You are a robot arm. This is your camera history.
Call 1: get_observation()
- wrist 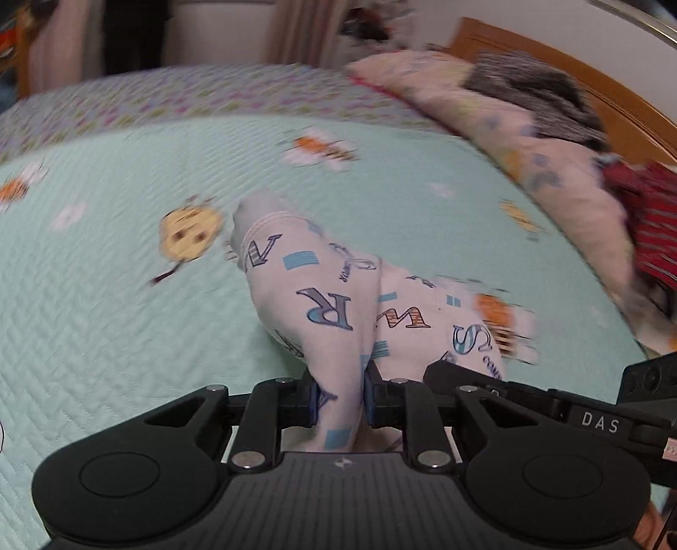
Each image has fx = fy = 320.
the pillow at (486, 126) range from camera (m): 0.71
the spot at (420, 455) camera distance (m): 0.06
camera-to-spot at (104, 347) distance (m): 0.20
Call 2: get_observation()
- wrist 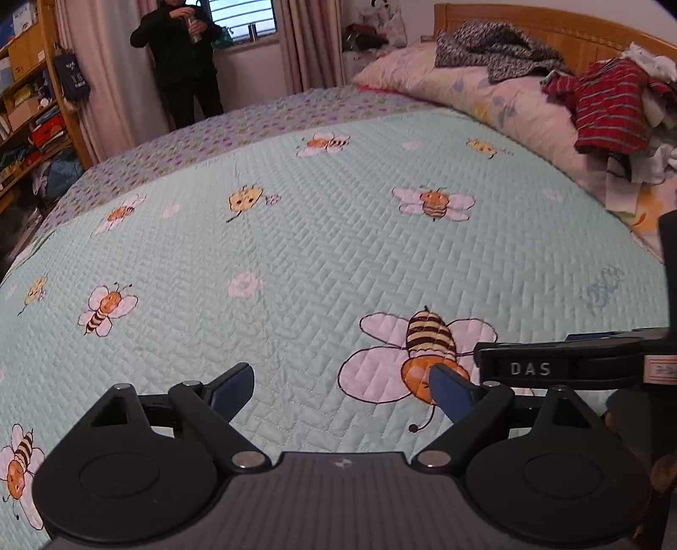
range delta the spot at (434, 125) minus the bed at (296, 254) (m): 0.38
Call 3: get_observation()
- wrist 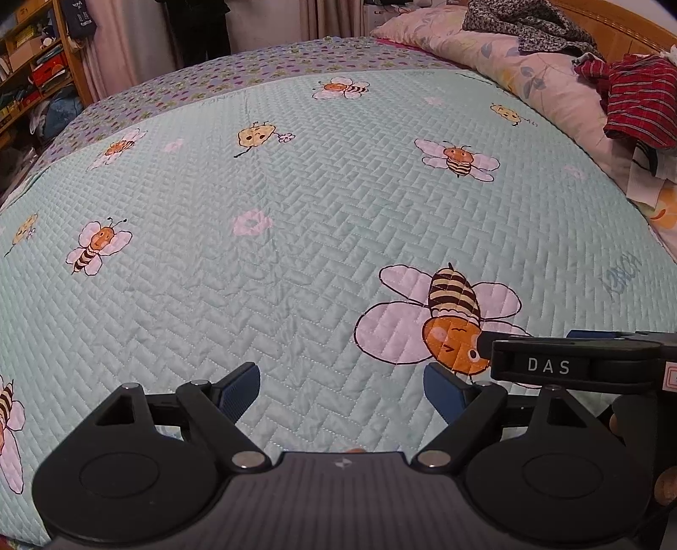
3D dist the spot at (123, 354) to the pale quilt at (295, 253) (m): 0.22
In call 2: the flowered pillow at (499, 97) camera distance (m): 0.70
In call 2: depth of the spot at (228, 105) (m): 2.05
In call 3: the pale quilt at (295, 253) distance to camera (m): 0.34
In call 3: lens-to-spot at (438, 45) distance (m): 0.88
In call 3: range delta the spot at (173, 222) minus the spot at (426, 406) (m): 0.14
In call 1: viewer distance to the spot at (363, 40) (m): 1.58
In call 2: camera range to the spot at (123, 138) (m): 1.69
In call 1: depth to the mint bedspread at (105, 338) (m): 0.21
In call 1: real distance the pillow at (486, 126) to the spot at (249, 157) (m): 0.64
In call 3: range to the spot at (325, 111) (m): 0.57
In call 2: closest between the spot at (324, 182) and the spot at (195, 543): spot at (195, 543)
